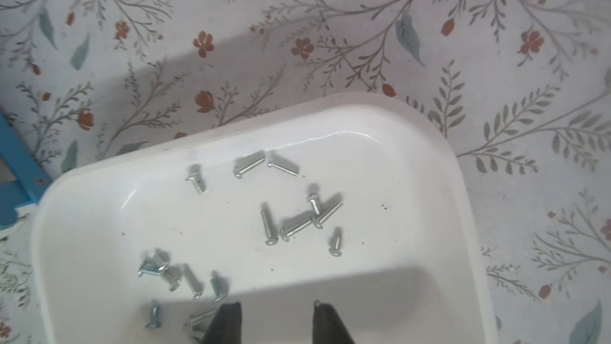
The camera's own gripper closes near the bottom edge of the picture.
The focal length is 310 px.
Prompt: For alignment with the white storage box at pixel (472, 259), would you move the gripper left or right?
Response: For the white storage box at pixel (472, 259), it's right.

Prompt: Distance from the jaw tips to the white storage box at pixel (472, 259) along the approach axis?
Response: About 4.0 cm along the axis.

